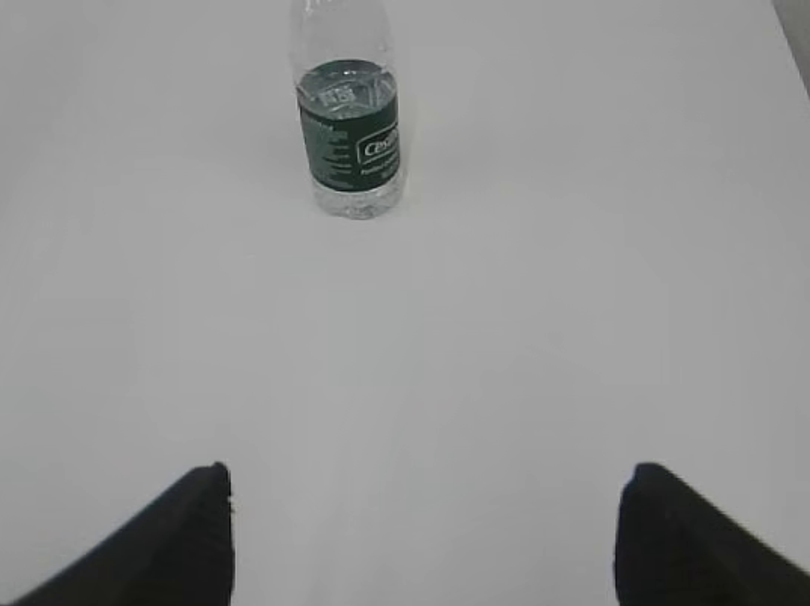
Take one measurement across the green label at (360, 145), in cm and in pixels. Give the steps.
Physical span ≈ 5.6 cm
Endpoints: (306, 150), (398, 142)
Span in pixels = √((398 - 306)² + (150 - 142)²) = 92 px
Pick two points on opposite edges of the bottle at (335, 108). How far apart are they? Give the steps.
Physical span ≈ 5.7 cm
Endpoints: (300, 113), (397, 101)
Span in pixels = √((397 - 300)² + (113 - 101)²) = 98 px
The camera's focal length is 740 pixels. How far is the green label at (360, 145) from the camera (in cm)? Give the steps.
Distance = focal length · physical span / span in pixels = 740 · 5.6 / 92 = 45.0 cm
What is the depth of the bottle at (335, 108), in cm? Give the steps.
Distance = focal length · physical span / span in pixels = 740 · 5.7 / 98 = 43.0 cm
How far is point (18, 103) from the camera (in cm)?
55.8
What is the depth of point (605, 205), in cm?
48.7
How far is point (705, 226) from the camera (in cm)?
47.4
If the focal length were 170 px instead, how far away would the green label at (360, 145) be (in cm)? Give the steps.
Distance = focal length · physical span / span in pixels = 170 · 5.6 / 92 = 10.3 cm
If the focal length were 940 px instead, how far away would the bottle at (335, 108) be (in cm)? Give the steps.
Distance = focal length · physical span / span in pixels = 940 · 5.7 / 98 = 54.7 cm
